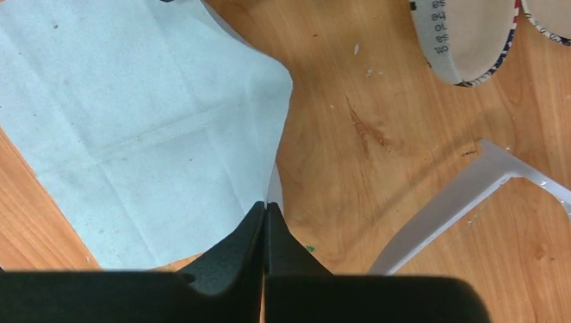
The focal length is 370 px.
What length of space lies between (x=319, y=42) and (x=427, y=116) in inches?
2.23

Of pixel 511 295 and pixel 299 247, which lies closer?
pixel 299 247

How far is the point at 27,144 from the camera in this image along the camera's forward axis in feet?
0.54

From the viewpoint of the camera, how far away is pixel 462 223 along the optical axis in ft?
0.59

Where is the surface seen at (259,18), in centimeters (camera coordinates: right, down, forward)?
(-1.0, -5.6, 14.4)

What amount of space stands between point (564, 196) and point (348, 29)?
3.78 inches

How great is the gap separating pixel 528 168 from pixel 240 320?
120 mm

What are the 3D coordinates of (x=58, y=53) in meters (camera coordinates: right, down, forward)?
(-0.093, -0.044, 0.150)

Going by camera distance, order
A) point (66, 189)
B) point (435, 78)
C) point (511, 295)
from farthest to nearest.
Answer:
point (511, 295) → point (66, 189) → point (435, 78)

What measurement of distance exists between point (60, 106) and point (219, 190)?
78 millimetres

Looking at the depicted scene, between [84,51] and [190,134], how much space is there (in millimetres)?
54

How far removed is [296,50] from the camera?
0.15 meters

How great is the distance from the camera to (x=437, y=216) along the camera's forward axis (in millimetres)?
146

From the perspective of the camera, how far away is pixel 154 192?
0.575 feet

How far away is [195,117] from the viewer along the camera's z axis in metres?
0.16

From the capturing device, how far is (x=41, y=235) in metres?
0.19

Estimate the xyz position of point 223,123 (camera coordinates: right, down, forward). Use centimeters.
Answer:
(-2.7, -1.6, 16.1)

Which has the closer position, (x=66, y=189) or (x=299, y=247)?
(x=299, y=247)

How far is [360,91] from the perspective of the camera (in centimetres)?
15.6

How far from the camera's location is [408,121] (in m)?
0.16

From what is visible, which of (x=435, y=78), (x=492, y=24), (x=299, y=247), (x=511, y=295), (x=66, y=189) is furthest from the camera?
(x=511, y=295)
